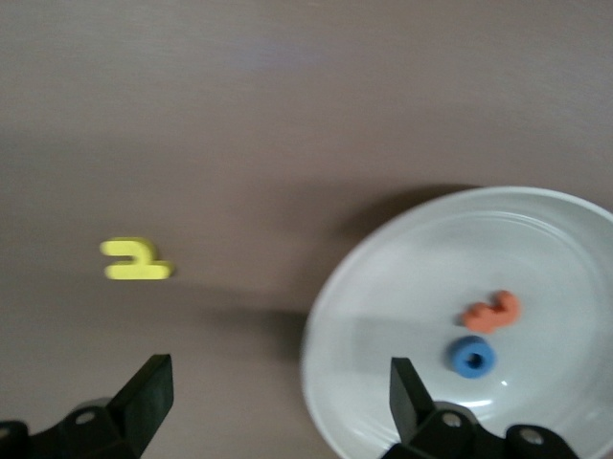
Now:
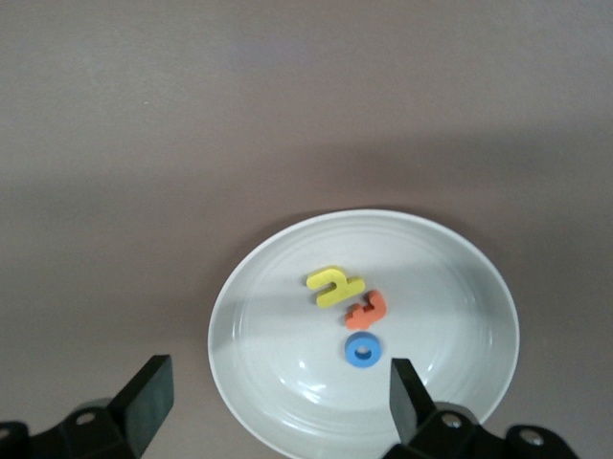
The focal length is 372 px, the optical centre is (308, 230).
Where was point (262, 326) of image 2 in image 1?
[370, 311]
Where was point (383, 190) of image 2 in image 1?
[550, 180]
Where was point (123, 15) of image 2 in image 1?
out of view
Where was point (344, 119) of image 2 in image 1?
[535, 89]
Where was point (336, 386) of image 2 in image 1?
hidden
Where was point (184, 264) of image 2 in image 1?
[296, 220]
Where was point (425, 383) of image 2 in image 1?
[524, 408]
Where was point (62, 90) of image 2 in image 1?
out of view
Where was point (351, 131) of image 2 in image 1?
[539, 105]
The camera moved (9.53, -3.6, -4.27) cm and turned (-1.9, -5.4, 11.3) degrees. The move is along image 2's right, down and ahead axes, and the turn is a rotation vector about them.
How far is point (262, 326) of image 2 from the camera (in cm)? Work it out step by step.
Same point in image 1: (370, 311)
Lens distortion: small
Corrected for the turn = (370, 311) rotated by (1.9, 5.4, -11.3) degrees = (420, 283)
Disparity in x = 420 - 262 = 158 px
Pixels from centre = 420 - 308 = 112 px
Depth = (focal length · move right - pixels from centre · move ahead) / disparity = (372 · 9.53 - 112 · (-4.27)) / 158 = (3545.16 - (-478.24)) / 158 = 4023.4 / 158 = 25.5 cm
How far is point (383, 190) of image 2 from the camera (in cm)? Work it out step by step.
Same point in image 1: (550, 180)
Lens distortion: small
Corrected for the turn = (550, 180) rotated by (1.9, 5.4, -11.3) degrees = (588, 110)
Disparity in x = 588 - 383 = 205 px
Pixels from centre = 588 - 308 = 280 px
Depth = (focal length · move right - pixels from centre · move ahead) / disparity = (372 · 9.53 - 280 · (-4.27)) / 205 = (3545.16 - (-1195.6)) / 205 = 4740.76 / 205 = 23.1 cm
